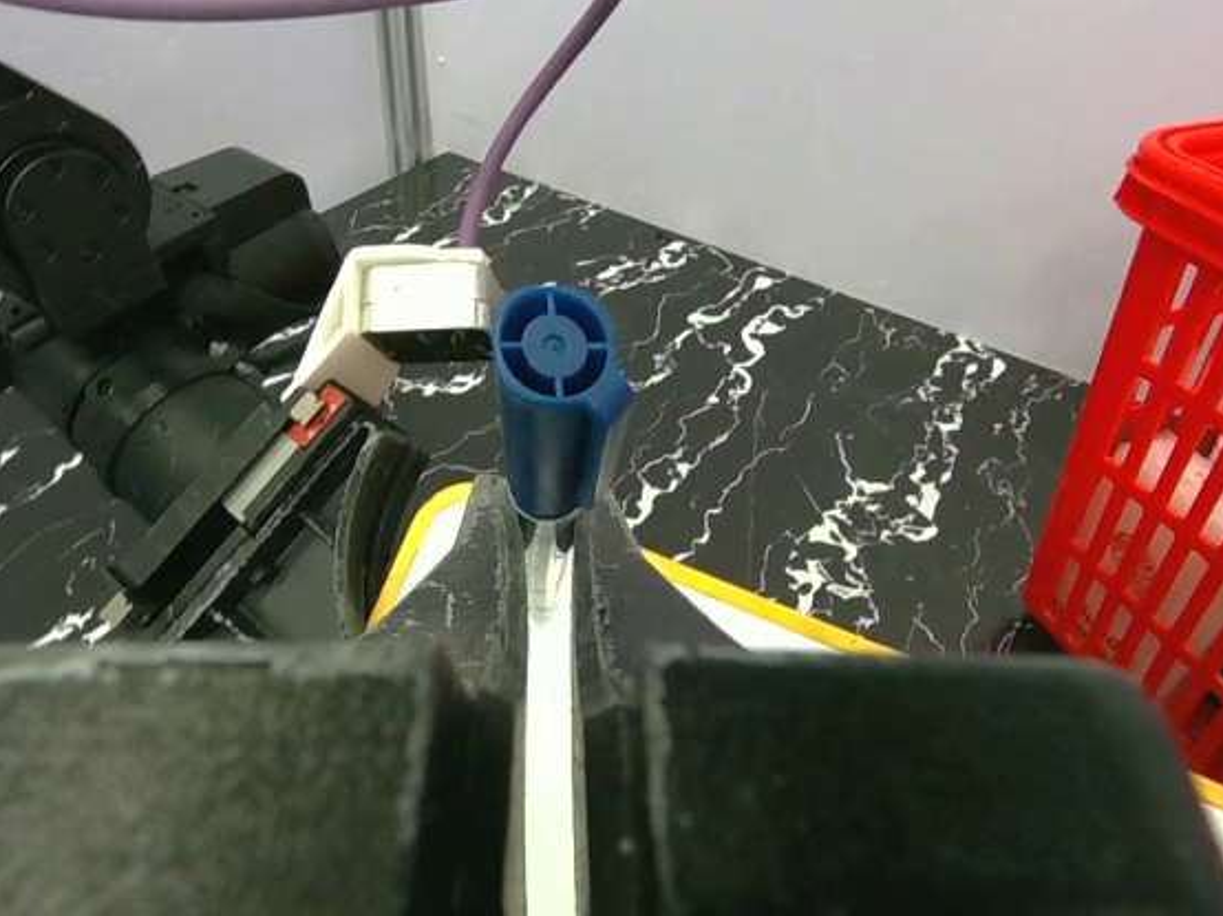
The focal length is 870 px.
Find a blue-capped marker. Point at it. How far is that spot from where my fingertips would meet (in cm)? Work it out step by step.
Where the fingertips would meet: at (554, 508), depth ≈ 14.9 cm
Blue-capped marker: at (564, 387), depth ≈ 8.1 cm
Forward = object depth - fingertip depth = 8.1 - 14.9 = -6.8 cm
Right of the fingertips ≈ 0.2 cm
Down from the fingertips ≈ -2.0 cm
Straight-line distance = √(forward² + right² + down²) = √((-6.8)² + 0.2² + (-2.0)²) = 7.1 cm
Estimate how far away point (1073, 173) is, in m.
0.533
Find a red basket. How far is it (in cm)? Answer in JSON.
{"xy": [1146, 568], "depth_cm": 35.2}
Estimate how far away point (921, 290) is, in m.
0.633
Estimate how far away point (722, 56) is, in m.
0.628
